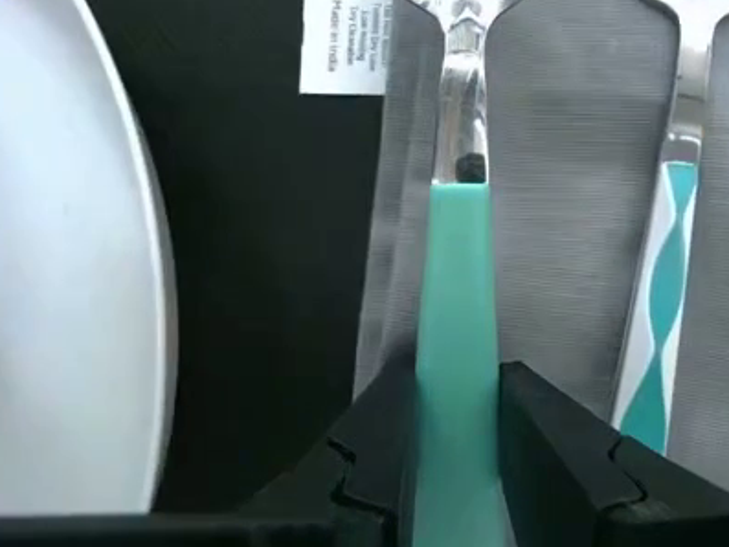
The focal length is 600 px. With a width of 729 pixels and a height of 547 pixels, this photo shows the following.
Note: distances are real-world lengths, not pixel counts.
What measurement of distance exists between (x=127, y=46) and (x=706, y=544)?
15.6cm

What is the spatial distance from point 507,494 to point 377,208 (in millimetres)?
65

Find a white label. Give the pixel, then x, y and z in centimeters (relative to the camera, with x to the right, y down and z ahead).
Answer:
[342,39], at (-0.5, -5.2, 13.4)

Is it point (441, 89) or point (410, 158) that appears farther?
point (410, 158)

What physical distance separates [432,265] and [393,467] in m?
0.041

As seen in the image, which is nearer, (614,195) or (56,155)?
(614,195)

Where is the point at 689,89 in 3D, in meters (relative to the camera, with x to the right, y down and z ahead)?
(0.062, -0.035, 0.111)

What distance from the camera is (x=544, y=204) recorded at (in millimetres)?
118

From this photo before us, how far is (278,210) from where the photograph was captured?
5.42 inches

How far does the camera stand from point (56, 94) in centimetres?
14.0

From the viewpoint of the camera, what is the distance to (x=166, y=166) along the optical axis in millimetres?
145

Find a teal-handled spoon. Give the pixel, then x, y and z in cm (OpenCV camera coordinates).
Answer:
(452, 149), at (1.5, -2.1, 10.1)

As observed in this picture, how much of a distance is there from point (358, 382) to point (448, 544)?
0.041m

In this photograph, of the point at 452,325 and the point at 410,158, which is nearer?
the point at 452,325

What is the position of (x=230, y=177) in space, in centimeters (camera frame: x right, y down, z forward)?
(-3.0, -2.2, 14.1)

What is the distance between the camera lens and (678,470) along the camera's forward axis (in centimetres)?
6.4

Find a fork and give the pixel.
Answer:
[672,241]

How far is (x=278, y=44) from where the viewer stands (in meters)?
0.141

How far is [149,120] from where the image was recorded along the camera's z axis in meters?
0.148

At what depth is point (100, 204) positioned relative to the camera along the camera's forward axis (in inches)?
5.36
